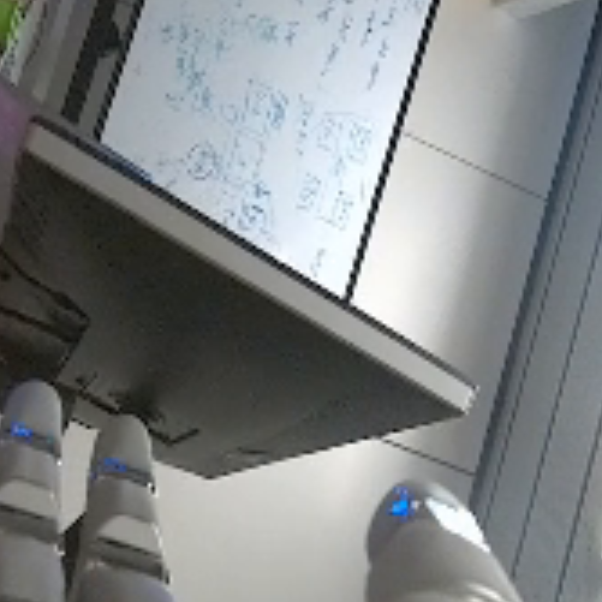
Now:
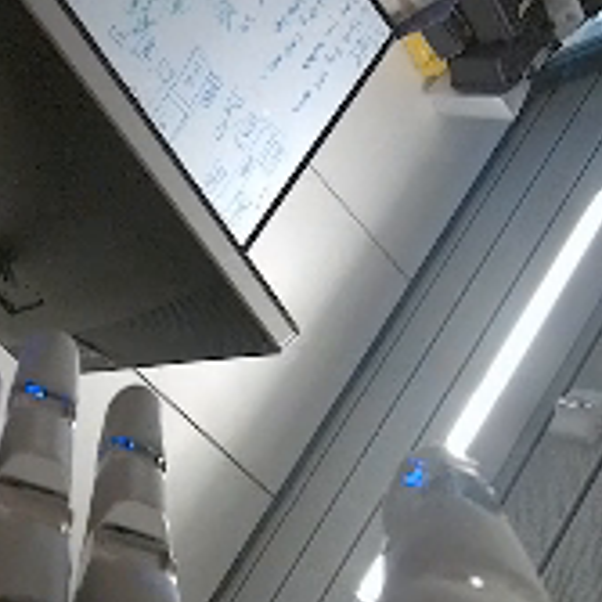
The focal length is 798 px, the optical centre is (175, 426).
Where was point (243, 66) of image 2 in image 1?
[302, 73]
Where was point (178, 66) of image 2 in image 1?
[240, 103]
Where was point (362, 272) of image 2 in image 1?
[492, 213]
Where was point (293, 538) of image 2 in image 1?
[512, 512]
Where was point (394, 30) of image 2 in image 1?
out of view
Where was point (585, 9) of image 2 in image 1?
out of view
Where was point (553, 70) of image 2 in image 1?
out of view
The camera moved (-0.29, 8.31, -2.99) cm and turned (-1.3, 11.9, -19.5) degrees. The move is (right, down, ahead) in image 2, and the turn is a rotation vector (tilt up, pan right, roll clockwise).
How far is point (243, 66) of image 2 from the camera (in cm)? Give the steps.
In image 1: (302, 73)
Lens distortion: small, but non-square pixels can throw off triangulation
Depth by eye ≈ 224.2 cm
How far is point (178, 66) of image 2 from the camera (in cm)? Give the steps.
In image 1: (240, 103)
Lens distortion: small, but non-square pixels can throw off triangulation
Depth by eye ≈ 216.4 cm
